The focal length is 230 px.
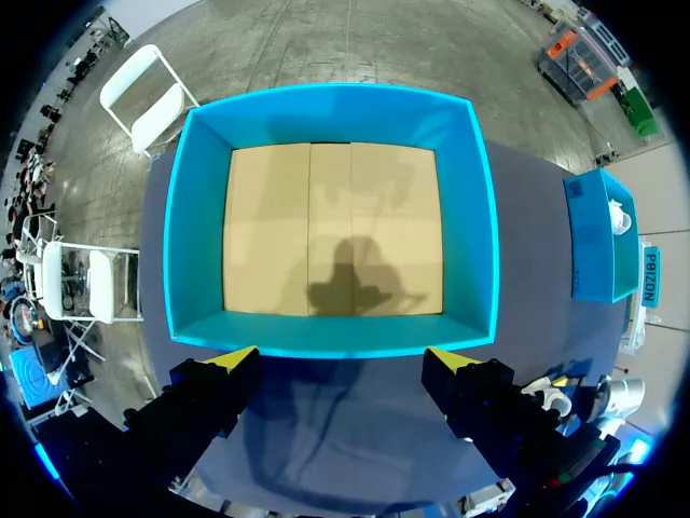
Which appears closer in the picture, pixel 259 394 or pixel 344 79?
pixel 259 394

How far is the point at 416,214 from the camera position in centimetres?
33.9

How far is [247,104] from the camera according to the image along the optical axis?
0.715 feet

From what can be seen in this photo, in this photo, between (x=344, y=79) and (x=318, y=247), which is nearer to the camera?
(x=318, y=247)

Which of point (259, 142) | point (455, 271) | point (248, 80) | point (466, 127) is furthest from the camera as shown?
point (248, 80)

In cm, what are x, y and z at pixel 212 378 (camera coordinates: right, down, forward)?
(-4.8, 4.2, 6.7)

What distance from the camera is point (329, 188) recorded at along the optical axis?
1.106ft

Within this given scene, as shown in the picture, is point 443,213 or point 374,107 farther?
point 443,213

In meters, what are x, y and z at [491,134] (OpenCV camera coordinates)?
(1.012, -0.888, 1.125)

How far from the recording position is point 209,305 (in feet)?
0.96

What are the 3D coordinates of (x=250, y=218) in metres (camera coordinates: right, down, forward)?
(-0.146, -0.073, 0.336)

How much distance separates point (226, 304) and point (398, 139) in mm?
386

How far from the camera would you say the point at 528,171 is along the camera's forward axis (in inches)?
13.64

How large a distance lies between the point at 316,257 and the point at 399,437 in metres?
0.38

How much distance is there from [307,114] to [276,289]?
0.26 m

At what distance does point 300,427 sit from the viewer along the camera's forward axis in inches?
13.55

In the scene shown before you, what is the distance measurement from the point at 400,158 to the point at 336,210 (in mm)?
140

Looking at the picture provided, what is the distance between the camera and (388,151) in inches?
13.27

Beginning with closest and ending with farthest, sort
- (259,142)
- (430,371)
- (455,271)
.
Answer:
(430,371), (455,271), (259,142)

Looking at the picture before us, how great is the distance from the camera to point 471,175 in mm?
234

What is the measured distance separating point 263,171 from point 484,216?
328mm

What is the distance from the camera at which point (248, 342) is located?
0.697ft

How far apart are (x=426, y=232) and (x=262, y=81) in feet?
5.24
